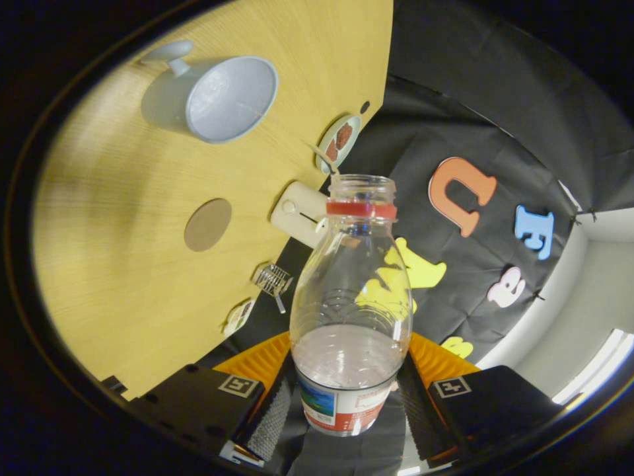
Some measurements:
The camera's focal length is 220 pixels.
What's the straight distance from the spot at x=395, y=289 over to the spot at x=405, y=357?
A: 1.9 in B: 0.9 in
A
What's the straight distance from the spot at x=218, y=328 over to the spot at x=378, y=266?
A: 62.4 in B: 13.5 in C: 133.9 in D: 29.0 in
D
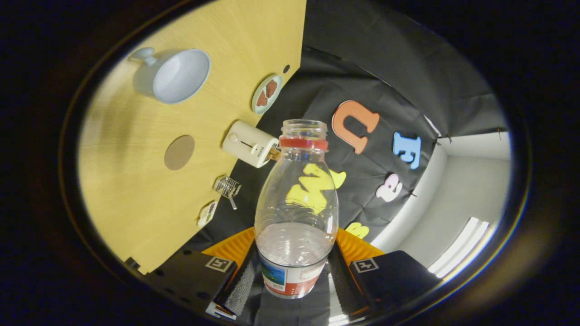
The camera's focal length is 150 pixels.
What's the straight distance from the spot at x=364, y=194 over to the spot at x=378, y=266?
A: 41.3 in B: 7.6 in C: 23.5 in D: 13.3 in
A
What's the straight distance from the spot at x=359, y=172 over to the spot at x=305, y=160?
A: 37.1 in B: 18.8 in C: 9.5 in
A
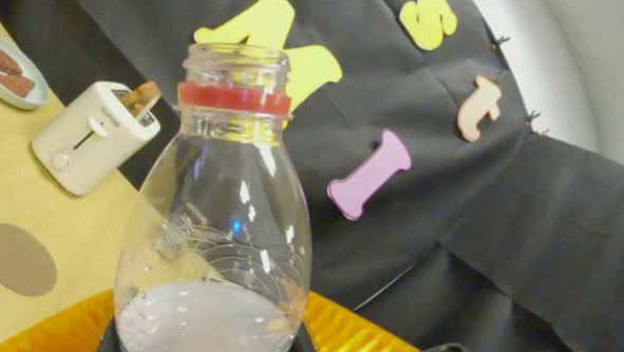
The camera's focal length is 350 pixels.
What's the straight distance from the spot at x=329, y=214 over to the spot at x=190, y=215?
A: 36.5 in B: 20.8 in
A
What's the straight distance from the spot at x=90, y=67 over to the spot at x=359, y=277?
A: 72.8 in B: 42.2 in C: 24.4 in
B
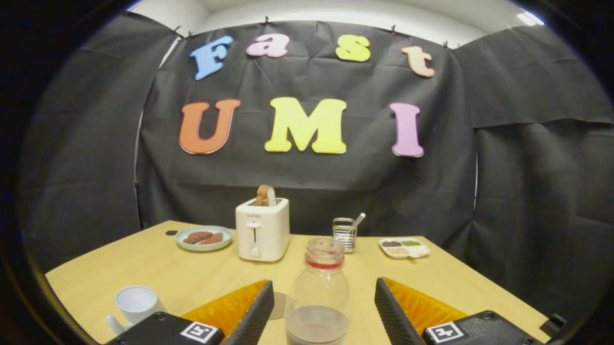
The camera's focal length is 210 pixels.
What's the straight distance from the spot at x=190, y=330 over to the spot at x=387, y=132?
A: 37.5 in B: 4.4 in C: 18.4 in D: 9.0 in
A
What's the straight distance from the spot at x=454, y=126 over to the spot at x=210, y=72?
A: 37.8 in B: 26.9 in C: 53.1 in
C
